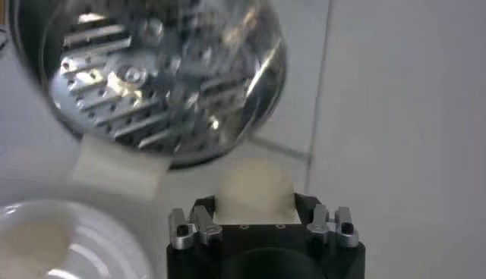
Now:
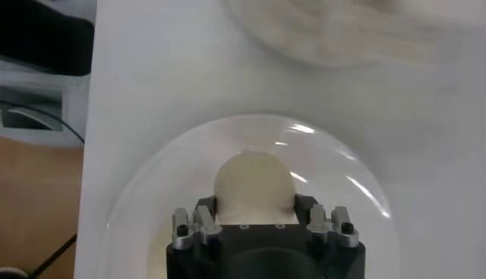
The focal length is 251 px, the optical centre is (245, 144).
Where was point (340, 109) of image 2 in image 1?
[142, 203]
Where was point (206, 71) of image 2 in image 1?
[47, 160]
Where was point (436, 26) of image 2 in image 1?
[222, 160]
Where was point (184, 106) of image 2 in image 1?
[17, 182]
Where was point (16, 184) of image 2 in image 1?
out of view
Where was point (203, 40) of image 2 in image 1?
[53, 139]
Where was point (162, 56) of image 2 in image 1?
[14, 143]
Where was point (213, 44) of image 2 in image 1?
[60, 143]
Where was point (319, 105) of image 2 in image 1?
[127, 198]
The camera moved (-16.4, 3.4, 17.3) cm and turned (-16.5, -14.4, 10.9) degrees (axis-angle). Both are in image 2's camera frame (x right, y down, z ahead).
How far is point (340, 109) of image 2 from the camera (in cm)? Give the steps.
In image 1: (142, 203)
Lens distortion: small
Corrected for the turn = (142, 203) rotated by (16.5, 14.4, -10.9) degrees = (217, 139)
Disparity in x = 217 - 340 = -123 px
Pixels from centre = 217 - 245 = -28 px
Depth = (focal length * move right - pixels from centre * move ahead) / disparity = (251 * (-16.4) - (-28) * 17.3) / (-123) = (-4116.4 - (-484.4)) / (-123) = -3632 / (-123) = 29.5 cm
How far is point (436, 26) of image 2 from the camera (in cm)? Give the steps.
In image 1: (222, 160)
Lens distortion: small
Corrected for the turn = (222, 160) rotated by (16.5, 14.4, -10.9) degrees = (282, 85)
Disparity in x = 282 - 436 = -154 px
Pixels from centre = 282 - 245 = 37 px
Depth = (focal length * move right - pixels from centre * move ahead) / disparity = (251 * (-16.4) - 37 * 17.3) / (-154) = (-4116.4 - 640.1) / (-154) = -4756.5 / (-154) = 30.9 cm
